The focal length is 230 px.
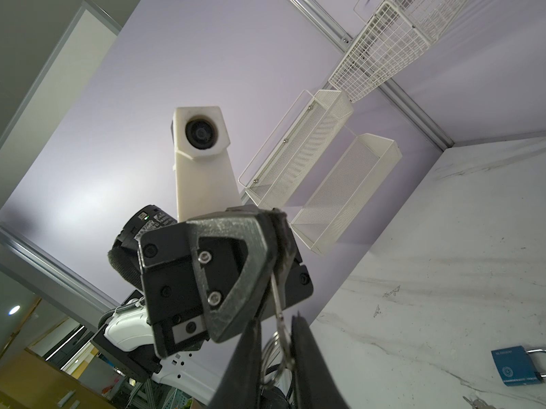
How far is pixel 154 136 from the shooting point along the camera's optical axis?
0.671m

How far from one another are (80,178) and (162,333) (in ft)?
2.478

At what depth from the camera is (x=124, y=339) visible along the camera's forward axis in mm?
373

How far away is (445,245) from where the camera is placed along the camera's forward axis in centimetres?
48.6

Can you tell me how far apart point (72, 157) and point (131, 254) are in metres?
0.672

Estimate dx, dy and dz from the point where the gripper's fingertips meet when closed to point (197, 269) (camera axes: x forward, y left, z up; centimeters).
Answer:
(3.7, 4.3, 1.3)

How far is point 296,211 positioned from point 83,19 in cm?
97.0

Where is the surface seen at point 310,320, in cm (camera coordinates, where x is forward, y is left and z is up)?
(76.9, -12.3, -35.7)

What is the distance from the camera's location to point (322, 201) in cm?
69.5

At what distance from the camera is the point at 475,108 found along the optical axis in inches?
21.49

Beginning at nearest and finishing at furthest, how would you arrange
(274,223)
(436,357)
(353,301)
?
(274,223), (436,357), (353,301)

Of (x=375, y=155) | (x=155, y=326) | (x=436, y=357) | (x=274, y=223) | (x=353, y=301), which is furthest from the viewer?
(x=375, y=155)

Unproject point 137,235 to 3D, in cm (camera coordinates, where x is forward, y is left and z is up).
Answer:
(20.7, 12.2, -2.6)

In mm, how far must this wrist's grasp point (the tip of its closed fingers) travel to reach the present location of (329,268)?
691

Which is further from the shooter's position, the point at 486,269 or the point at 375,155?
the point at 375,155

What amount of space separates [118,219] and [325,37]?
31.38 inches

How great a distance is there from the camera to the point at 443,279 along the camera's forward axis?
0.446 m

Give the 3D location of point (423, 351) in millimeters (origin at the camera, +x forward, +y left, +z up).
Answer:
(399, -258, -235)

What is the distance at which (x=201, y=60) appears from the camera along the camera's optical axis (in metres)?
0.651

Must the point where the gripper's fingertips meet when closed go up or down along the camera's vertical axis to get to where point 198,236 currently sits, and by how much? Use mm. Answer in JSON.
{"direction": "up", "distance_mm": 31}

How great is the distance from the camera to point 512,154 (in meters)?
0.480

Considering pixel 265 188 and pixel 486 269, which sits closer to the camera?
pixel 486 269

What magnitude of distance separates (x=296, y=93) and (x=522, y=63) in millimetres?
469

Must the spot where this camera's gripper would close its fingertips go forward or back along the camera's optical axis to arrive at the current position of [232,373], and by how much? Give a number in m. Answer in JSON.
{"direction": "back", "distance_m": 0.029}

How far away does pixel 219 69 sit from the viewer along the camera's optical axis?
2.151 ft

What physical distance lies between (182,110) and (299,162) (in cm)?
42.2

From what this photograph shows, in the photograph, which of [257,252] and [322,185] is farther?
[322,185]
